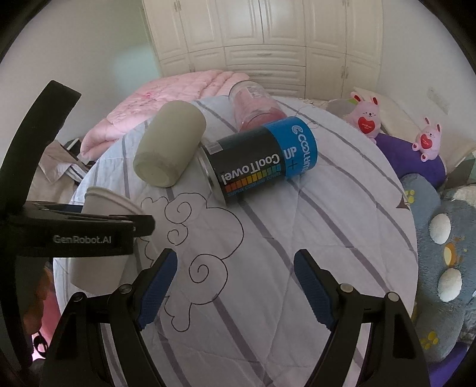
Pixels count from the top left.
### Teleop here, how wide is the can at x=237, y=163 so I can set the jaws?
About 5.1 cm.

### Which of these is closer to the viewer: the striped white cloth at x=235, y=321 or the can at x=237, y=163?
Closer: the striped white cloth

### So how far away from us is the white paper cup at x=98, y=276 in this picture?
11.8 cm, roughly.

